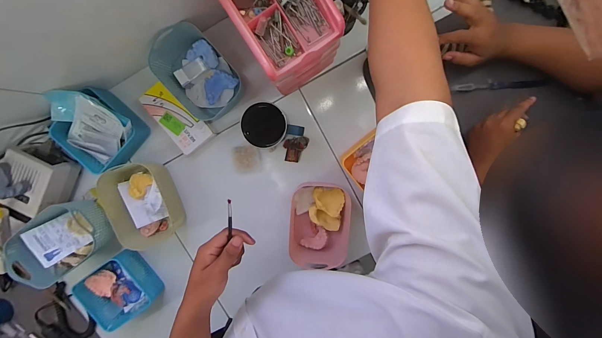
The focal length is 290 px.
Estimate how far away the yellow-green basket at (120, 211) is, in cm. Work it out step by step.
Endpoints: (122, 165), (160, 242)
Real size ≈ 18.2 cm
Size in the image = √((160 - 122)² + (242 - 165)²) = 86 px
Distance = focal length × real size / size in the image = 290 × 18.2 / 86 = 61.4 cm
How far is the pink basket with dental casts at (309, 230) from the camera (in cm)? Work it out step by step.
Endpoints: (319, 182), (319, 269)
Real size ≈ 18.5 cm
Size in the image = 269 - 182 = 87 px
Distance = focal length × real size / size in the image = 290 × 18.5 / 87 = 61.7 cm
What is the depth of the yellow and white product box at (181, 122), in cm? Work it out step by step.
Endpoints: (150, 87), (200, 145)
Real size ≈ 16.2 cm
Size in the image = √((200 - 150)² + (145 - 87)²) = 77 px
Distance = focal length × real size / size in the image = 290 × 16.2 / 77 = 61.0 cm
